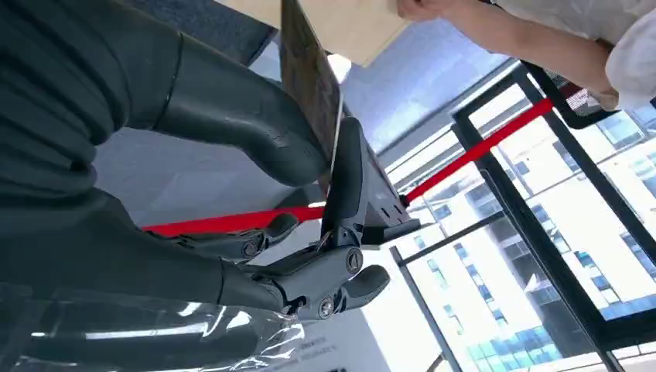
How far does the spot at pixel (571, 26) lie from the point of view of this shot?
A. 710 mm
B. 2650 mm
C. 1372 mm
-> A
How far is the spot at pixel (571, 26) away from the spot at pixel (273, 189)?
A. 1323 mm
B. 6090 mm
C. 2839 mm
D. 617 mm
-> C
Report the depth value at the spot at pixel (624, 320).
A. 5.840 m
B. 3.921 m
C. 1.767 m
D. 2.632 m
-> D
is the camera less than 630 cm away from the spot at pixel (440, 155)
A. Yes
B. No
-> A
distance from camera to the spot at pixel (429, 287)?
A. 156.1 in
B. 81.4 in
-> A
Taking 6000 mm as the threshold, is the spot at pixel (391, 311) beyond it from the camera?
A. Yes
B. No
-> B
